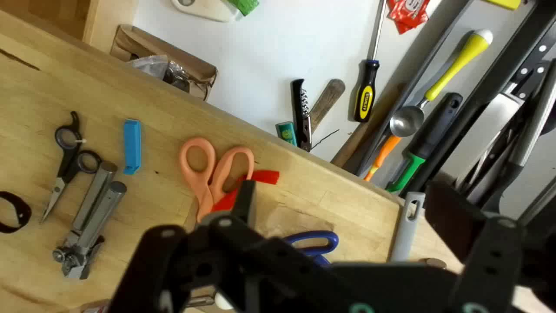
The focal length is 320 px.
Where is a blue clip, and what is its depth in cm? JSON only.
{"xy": [132, 126], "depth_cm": 34.3}
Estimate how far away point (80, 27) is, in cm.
42.7
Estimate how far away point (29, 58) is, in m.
0.34
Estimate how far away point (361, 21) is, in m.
0.47
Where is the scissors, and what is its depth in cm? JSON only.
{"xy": [68, 138], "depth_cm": 36.4}
